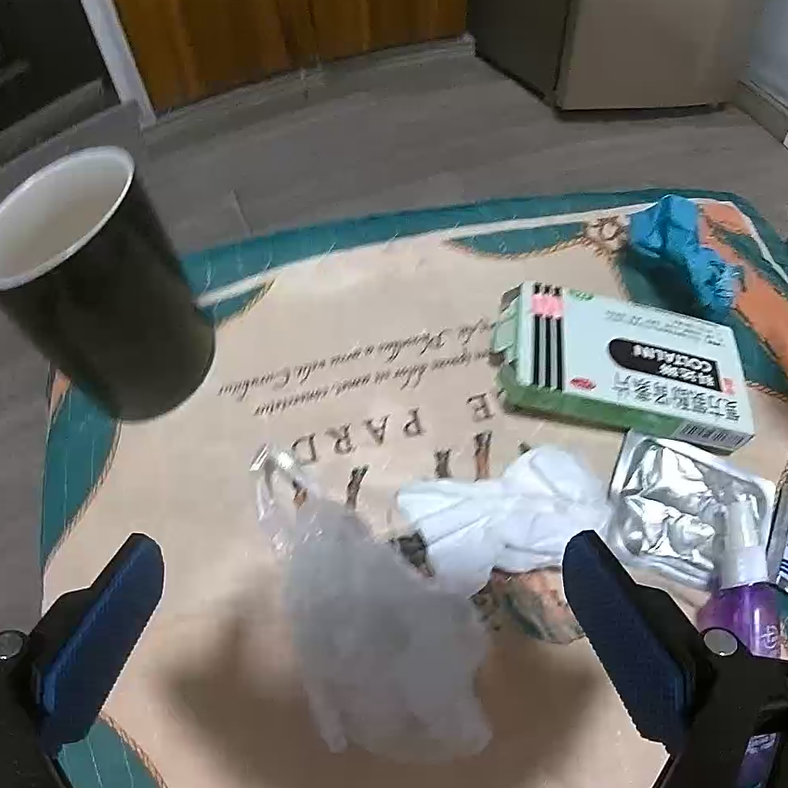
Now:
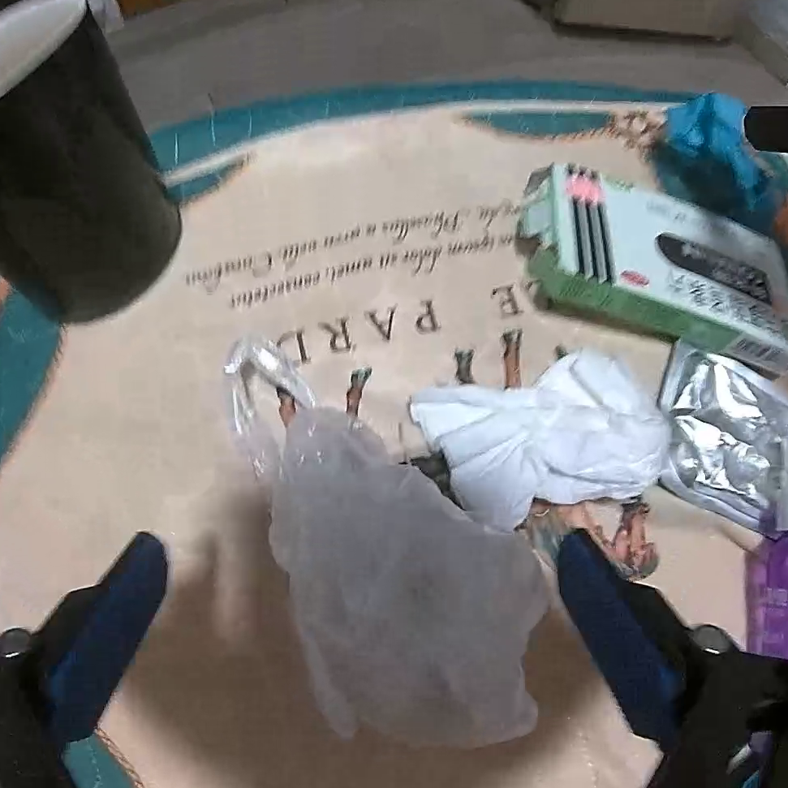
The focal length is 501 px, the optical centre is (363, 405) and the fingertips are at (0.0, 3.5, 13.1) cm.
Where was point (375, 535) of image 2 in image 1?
[363, 596]
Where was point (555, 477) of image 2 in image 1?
[510, 551]
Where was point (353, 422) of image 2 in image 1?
[349, 509]
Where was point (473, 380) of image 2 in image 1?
[449, 474]
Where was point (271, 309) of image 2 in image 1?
[288, 417]
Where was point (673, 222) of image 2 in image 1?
[627, 327]
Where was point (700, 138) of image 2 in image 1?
[659, 241]
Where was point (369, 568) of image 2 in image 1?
[358, 621]
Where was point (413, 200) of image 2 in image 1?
[404, 321]
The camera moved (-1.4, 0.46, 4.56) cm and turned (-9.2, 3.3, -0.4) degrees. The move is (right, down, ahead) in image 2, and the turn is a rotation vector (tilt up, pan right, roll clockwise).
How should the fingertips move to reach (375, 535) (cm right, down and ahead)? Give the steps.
In image 1: (363, 596)
Lens distortion: small
Corrected for the turn = (363, 596) rotated by (9.2, -3.3, 0.4) degrees = (334, 509)
Disparity in x = 334 − 375 = -41 px
Pixels from centre = 334 − 363 = -29 px
Depth = (focal length × move right − pixels from centre × move ahead) ÷ disparity = (501 × (-1.4) − (-29) × 4.56) ÷ (-41) = (-701.4 − (-132.24)) ÷ (-41) = -569.16 ÷ (-41) = 13.9 cm
Right of the camera = (x − centre x) × depth ÷ focal length = (375 − 363) × 13.9 ÷ 501 = 0.3 cm
Down from the camera = (y − centre y) × depth ÷ focal length = (535 − 405) × 13.9 ÷ 501 = 3.6 cm
From the fingertips = (right, down, depth) − fingertips = (0.3, 3.6, 13.9) − (0.0, 3.5, 13.1) = (0.3, 0.1, 0.8) cm
Between the fingers? maybe
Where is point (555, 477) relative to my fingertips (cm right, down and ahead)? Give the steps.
In image 1: (510, 551)
Lens distortion: small
Corrected for the turn = (510, 551) rotated by (9.2, -3.3, 0.4) degrees = (474, 466)
Disparity in x = 474 − 555 = -81 px
Pixels from centre = 474 − 363 = 111 px
Depth = (focal length × move right − pixels from centre × move ahead) ÷ disparity = (501 × (-1.4) − 111 × 4.56) ÷ (-81) = (-701.4 − 506.16) ÷ (-81) = -1207.56 ÷ (-81) = 14.9 cm
Right of the camera ≈ 6.1 cm
Down from the camera ≈ 2.3 cm
From the fingertips = (right, down, depth) − fingertips = (6.1, 2.3, 14.9) − (0.0, 3.5, 13.1) = (6.1, -1.2, 1.8) cm
Between the fingers? no
